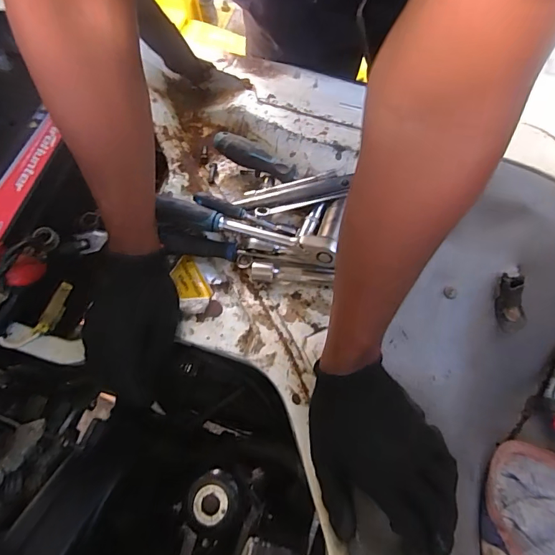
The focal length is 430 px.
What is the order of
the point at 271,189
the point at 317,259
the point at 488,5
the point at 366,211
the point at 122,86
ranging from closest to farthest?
1. the point at 488,5
2. the point at 366,211
3. the point at 122,86
4. the point at 317,259
5. the point at 271,189

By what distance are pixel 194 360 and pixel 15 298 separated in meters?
0.201

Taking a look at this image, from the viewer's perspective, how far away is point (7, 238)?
1.537 ft

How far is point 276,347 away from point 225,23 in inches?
62.26

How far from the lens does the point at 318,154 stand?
534 millimetres

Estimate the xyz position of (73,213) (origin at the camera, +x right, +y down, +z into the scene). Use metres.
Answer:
(-0.277, -0.089, 0.577)

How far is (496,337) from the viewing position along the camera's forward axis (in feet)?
1.775

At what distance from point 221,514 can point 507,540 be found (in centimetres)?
36.7

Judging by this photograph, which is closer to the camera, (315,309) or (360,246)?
(360,246)

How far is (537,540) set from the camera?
58.9 cm

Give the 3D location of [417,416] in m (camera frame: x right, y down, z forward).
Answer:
(0.133, 0.129, 0.416)

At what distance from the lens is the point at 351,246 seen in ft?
1.084

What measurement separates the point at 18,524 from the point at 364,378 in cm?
35.2

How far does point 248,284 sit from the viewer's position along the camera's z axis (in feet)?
1.663

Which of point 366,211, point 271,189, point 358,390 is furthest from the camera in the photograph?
point 271,189

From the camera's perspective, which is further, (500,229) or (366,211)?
(500,229)

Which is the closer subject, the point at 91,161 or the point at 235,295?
the point at 91,161

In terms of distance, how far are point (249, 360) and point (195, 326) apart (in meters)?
0.072

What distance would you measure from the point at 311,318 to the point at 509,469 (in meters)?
0.382

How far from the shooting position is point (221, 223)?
48.7 cm

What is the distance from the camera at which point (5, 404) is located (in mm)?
586

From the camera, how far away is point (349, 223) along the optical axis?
320 mm

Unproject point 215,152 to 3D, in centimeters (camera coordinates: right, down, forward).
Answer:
(-8.4, -17.4, 57.4)
